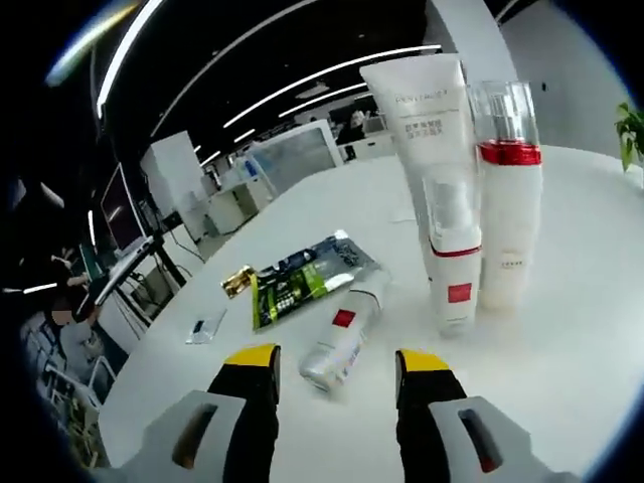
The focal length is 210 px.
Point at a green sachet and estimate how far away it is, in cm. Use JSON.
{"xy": [297, 282], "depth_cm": 26.0}
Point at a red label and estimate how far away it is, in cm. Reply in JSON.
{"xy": [344, 317], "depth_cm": 15.5}
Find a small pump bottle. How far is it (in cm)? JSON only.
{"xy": [454, 256], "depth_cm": 9.9}
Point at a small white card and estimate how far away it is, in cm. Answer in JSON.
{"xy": [207, 325], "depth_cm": 24.7}
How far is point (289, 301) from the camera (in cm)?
23.4
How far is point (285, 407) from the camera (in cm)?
13.0
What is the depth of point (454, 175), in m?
0.09
